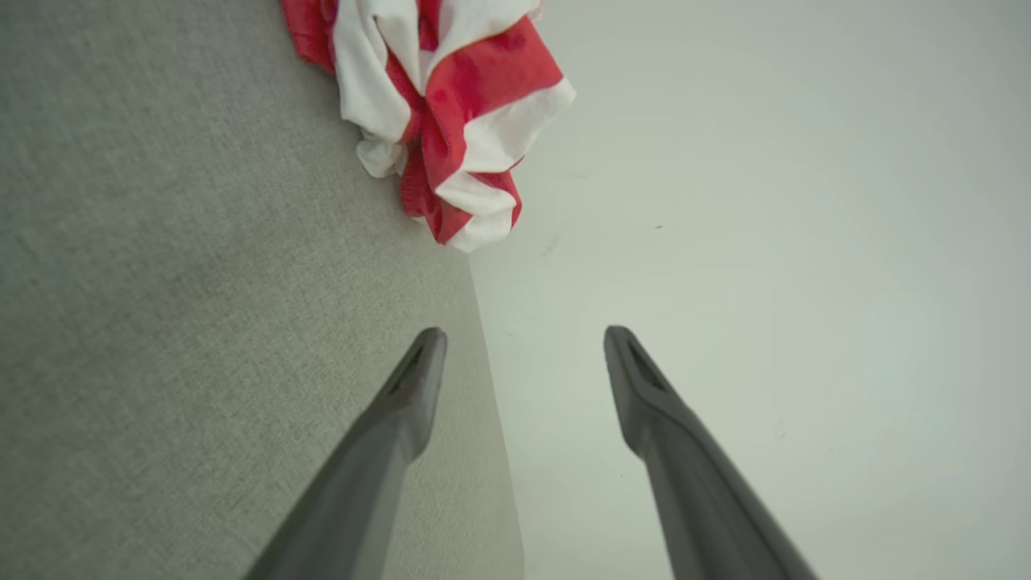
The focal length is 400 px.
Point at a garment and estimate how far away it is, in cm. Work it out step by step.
Position in the image: (456, 89)
Endpoints: (361, 131), (550, 55)
Apparent size = sqrt((550 - 361)**2 + (131 - 55)**2) = 204 px
Actual size ~ 8.6 cm
Depth = focal length * actual size / apparent size = 400 * 8.6 / 204 = 16.9 cm
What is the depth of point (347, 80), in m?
0.146
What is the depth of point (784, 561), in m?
0.050
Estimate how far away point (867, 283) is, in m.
0.543
